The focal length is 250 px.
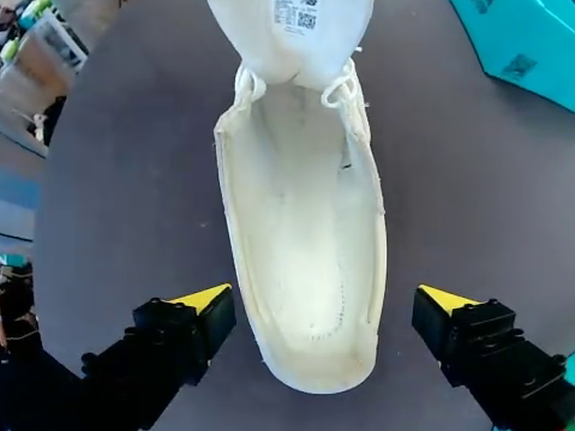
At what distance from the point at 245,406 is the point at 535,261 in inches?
13.38

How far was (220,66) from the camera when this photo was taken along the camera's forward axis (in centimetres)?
24.1

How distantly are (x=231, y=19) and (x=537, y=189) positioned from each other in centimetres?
34.2

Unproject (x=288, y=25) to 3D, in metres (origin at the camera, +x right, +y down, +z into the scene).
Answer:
(-0.003, -0.095, 0.102)

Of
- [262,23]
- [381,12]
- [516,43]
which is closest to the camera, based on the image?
[262,23]

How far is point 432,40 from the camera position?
22.9 centimetres

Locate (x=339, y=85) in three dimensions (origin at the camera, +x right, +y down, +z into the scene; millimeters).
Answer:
(25, -67, 116)

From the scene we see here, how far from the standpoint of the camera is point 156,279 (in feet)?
0.690

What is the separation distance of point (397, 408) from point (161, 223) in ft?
0.927

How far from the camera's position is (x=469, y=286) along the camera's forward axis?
0.183 metres

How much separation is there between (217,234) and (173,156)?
0.091m

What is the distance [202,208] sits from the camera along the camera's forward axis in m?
0.216

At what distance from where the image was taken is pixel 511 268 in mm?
179

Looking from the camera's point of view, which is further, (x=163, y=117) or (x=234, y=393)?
(x=163, y=117)

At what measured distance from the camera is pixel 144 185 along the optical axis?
0.226 metres

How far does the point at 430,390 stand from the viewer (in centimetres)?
17.1

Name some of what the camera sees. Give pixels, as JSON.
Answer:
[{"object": "sneaker", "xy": [303, 203]}]

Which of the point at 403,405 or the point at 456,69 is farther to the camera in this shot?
the point at 456,69
